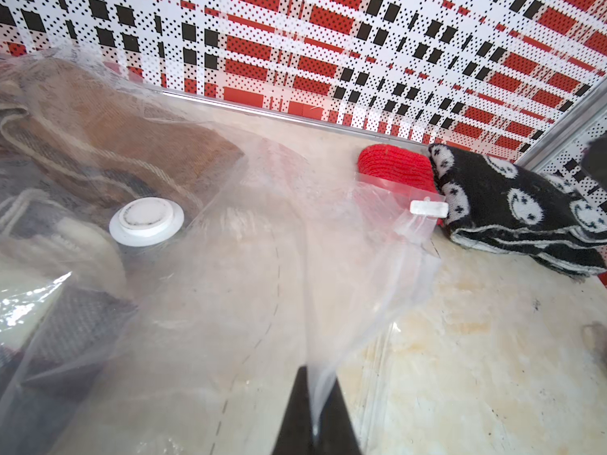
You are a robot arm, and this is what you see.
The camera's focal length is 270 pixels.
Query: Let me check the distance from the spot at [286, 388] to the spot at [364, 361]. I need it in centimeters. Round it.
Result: 8cm.
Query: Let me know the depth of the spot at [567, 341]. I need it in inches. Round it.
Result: 15in.
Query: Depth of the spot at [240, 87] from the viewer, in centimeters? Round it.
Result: 48cm.
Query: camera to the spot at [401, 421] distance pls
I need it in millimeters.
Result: 250mm.
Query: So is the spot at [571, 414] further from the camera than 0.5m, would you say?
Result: No.
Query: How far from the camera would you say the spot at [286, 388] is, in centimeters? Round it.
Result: 24cm.
